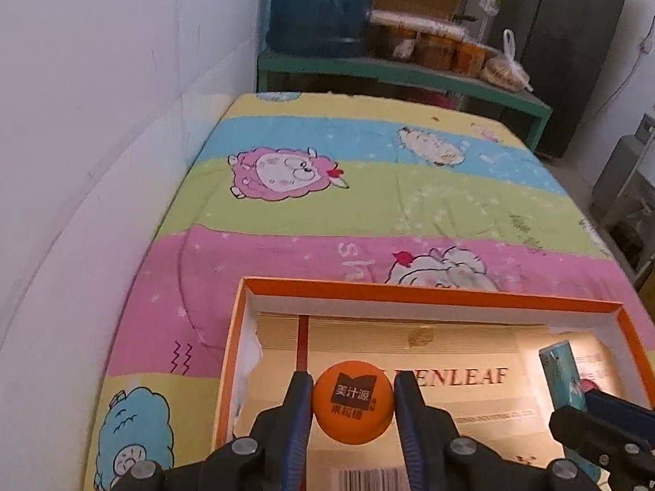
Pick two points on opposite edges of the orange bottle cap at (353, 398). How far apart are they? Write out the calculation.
Physical size ≈ 3.0 cm
Endpoints: (353, 360), (353, 445)
Apparent size = 445 − 360 = 85 px
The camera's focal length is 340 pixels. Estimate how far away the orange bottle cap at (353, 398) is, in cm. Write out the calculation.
Depth = focal length × physical size ÷ apparent size = 340 × 3.0 ÷ 85 = 12.0 cm
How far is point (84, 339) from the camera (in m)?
0.16
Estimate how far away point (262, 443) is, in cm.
8.2
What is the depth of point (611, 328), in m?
0.23
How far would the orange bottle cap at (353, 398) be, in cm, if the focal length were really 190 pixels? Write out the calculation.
Depth = focal length × physical size ÷ apparent size = 190 × 3.0 ÷ 85 = 6.7 cm
